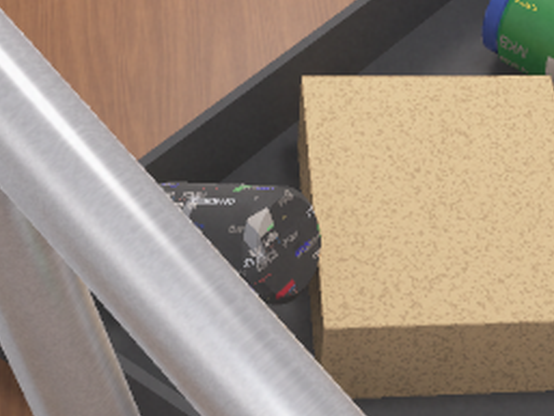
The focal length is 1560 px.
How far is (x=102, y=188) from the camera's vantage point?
54.5 centimetres

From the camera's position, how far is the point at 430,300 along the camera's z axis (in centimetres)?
101.2

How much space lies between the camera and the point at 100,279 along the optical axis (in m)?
0.55

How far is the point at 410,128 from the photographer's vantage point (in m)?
1.13

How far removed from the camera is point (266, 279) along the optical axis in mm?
990

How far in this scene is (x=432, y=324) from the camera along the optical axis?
1.00 m

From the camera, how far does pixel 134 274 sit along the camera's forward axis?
0.54 meters
